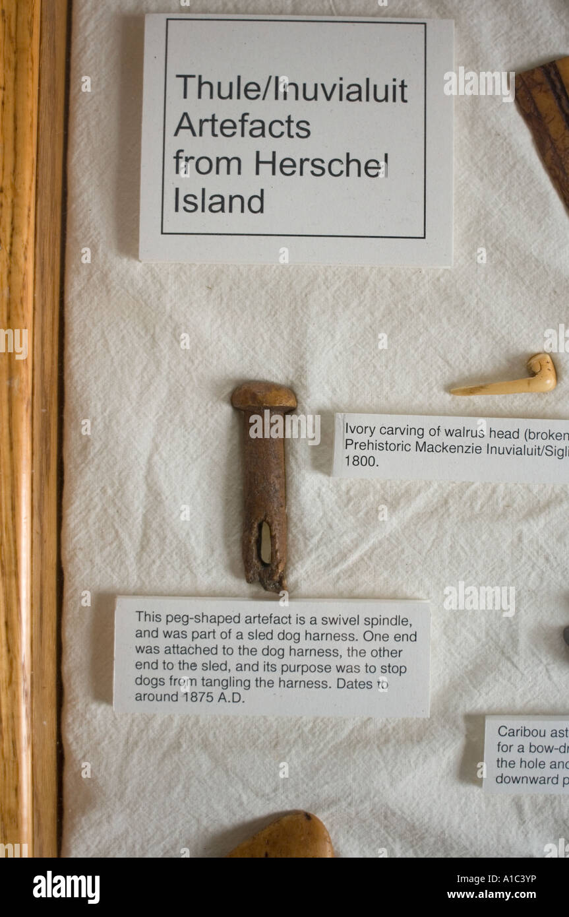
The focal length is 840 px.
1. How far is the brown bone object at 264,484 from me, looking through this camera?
257 millimeters.
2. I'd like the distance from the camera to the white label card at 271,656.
258 millimeters.
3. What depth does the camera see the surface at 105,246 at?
264 millimeters.
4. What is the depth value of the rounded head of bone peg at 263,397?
254 millimeters.
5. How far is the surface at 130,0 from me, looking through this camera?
266 millimeters.
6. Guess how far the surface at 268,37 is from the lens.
260 millimeters.
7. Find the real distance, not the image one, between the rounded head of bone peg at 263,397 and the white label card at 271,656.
79 millimeters.
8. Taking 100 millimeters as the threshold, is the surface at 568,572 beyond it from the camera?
Yes.
